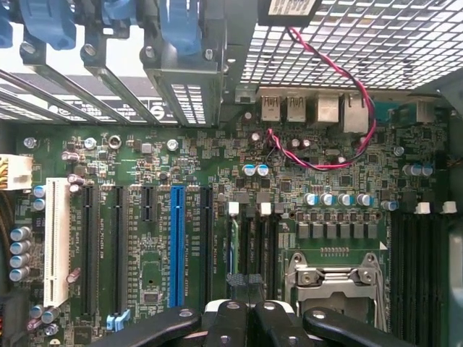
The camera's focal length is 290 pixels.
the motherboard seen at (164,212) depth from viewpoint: 208 mm
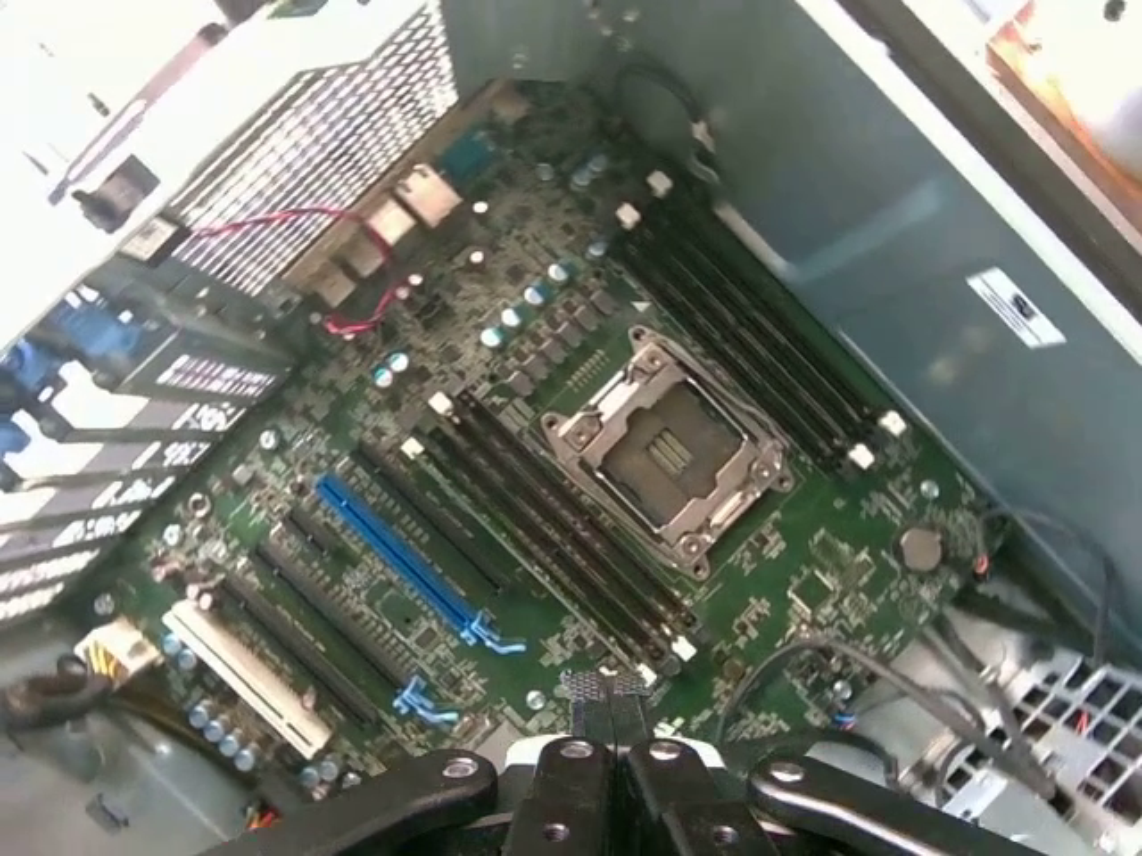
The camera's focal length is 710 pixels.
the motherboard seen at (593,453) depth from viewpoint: 312 mm
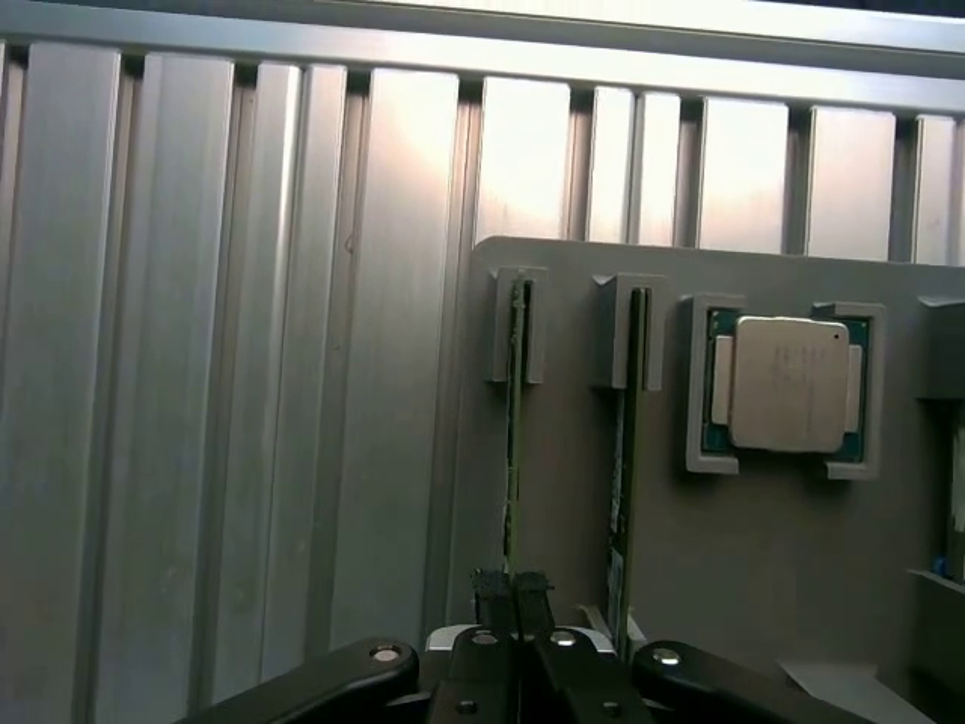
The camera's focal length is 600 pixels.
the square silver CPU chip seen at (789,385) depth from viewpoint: 190 mm
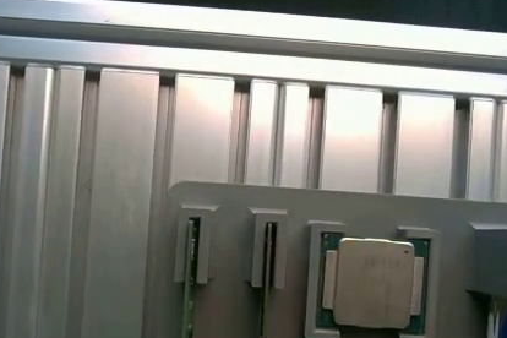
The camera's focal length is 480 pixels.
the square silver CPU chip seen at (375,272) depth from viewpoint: 235 mm
